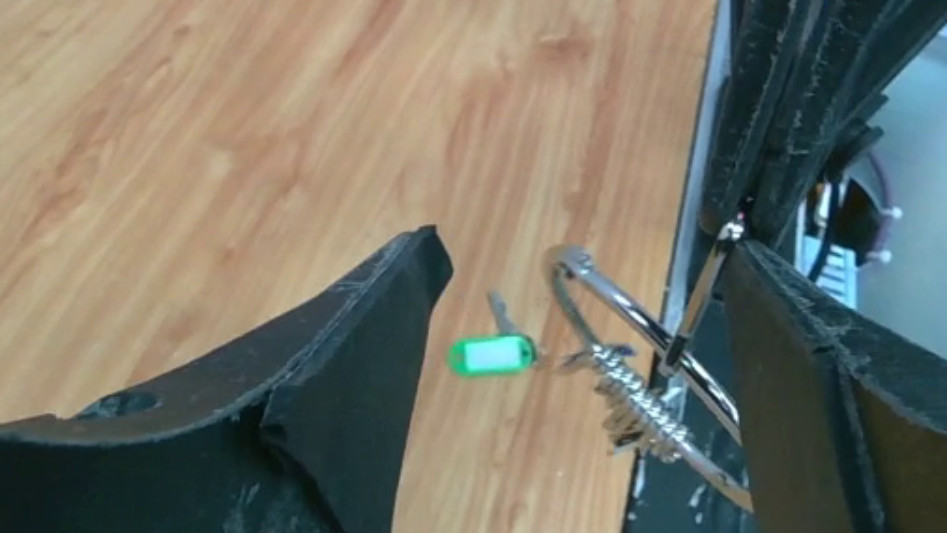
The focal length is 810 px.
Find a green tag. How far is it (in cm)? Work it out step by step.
Pixel: (500, 354)
Opposite edges: (450, 360), (534, 351)
Span in the image = √((534 − 450)² + (360 − 351)²) = 84 px
True span ≈ 4.9 cm
Depth = focal length × true span / span in the image = 810 × 4.9 / 84 = 47.3 cm
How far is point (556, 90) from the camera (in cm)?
60.9
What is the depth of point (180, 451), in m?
0.056
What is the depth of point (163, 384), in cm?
7.8
